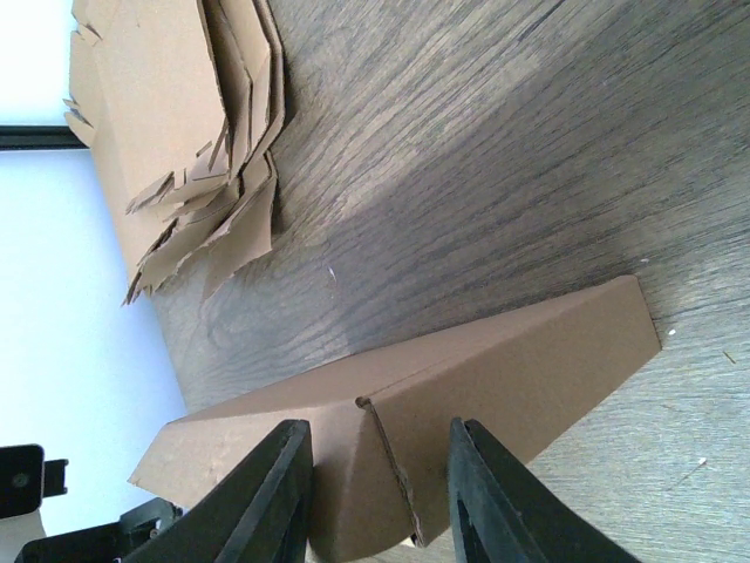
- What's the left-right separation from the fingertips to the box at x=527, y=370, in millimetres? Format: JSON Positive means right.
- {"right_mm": 39}
